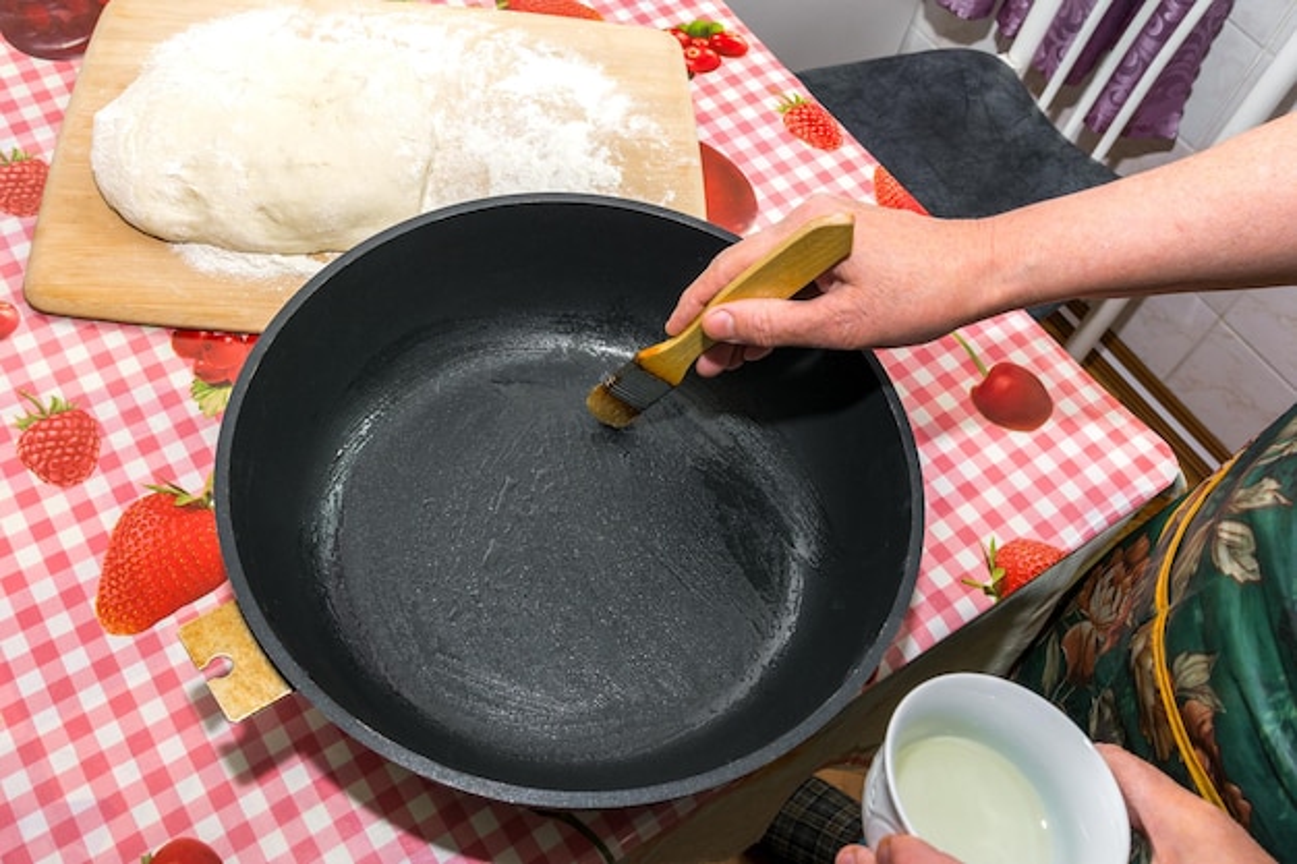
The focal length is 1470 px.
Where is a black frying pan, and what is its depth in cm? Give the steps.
Position in the image: (558, 512)
Opposite edges: (228, 407), (894, 624)
Apparent size = √((894 - 228)² + (624 - 407)²) = 700 px
Physical size ≈ 31.6 cm
Distance from the camera = focal length × physical size / apparent size = 1470 × 31.6 / 700 = 66.4 cm
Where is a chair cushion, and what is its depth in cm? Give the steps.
Position in the image: (956, 131)
Opposite edges: (798, 73), (1097, 185)
Apparent size = √((1097 - 798)² + (185 - 73)²) = 319 px
Physical size ≈ 24.4 cm
Distance from the camera = focal length × physical size / apparent size = 1470 × 24.4 / 319 = 112.4 cm
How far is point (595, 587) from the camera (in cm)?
65.7
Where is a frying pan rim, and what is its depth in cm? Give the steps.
Position in the image: (494, 784)
Opposite edges: (220, 436), (867, 678)
Apparent size = √((867 - 220)² + (678 - 436)²) = 691 px
Physical size ≈ 25.6 cm
Distance from the camera = focal length × physical size / apparent size = 1470 × 25.6 / 691 = 54.5 cm
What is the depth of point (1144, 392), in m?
1.408
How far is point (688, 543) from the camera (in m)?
0.673
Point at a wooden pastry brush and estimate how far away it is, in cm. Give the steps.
Position in the image: (695, 342)
Opposite edges: (595, 417), (852, 216)
Apparent size = √((852 - 595)² + (417 - 216)²) = 326 px
Physical size ≈ 14.1 cm
Distance from the camera = focal length × physical size / apparent size = 1470 × 14.1 / 326 = 63.6 cm
